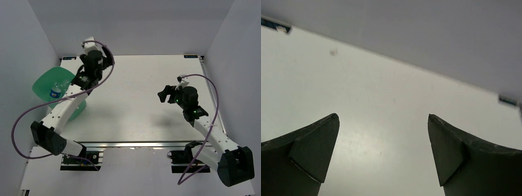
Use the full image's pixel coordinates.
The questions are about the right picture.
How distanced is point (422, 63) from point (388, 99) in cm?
18.8

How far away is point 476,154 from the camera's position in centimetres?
6.4

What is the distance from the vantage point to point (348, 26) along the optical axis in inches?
19.72

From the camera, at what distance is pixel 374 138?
0.488 m

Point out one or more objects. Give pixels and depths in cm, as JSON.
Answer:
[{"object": "grey back wall", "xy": [424, 32], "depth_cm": 47.9}]

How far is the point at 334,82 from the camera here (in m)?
0.522

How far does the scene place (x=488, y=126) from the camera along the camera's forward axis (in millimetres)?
656

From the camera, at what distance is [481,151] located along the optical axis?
0.062 m

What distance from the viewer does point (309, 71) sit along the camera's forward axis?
20.03 inches

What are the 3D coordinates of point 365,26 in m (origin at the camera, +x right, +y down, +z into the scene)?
(-0.069, -0.224, 0.492)

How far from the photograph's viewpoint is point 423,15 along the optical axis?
0.433 metres

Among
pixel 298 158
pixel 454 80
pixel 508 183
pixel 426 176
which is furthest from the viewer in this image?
pixel 454 80

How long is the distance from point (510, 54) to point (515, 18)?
132 mm

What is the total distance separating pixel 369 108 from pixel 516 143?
24.89 inches

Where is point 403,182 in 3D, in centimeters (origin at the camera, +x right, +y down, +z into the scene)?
(4.3, 24.1, 46.0)

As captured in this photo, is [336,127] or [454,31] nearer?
[336,127]

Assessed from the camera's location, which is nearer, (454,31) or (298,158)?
(298,158)

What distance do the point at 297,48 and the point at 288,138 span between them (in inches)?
21.24
